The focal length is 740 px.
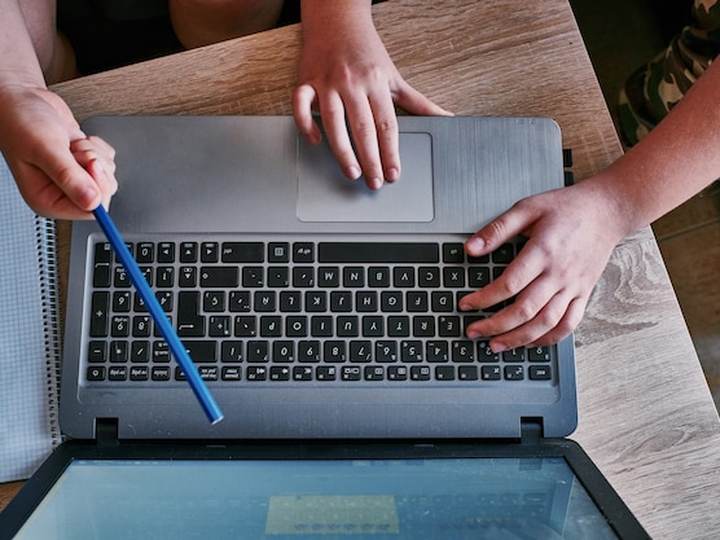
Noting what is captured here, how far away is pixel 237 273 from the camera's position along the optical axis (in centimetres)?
59

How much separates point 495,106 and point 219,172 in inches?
9.9

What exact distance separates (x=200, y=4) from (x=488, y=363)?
0.49 metres

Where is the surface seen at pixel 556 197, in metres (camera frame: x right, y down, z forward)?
(0.16, -0.06, 0.61)

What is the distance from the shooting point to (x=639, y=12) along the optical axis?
119 centimetres

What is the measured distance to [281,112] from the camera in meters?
0.66

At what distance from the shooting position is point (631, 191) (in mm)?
617

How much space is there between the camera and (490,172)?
2.03 ft

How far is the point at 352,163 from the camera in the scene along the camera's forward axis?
0.60 m

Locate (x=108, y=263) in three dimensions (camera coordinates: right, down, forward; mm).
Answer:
(-200, -5, 582)

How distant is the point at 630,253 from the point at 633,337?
2.9 inches

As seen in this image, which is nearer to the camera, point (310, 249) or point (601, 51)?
point (310, 249)

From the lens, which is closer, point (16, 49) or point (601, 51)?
point (16, 49)

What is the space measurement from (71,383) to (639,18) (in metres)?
1.03

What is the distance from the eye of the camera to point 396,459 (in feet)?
1.82

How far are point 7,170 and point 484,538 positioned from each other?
49cm

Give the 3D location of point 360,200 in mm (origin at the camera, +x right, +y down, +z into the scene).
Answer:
(0, -57, 606)

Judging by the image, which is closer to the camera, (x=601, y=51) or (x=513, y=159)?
(x=513, y=159)

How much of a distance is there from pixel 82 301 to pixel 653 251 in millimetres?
477

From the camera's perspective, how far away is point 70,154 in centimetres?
53

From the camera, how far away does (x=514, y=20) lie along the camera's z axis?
0.67 metres
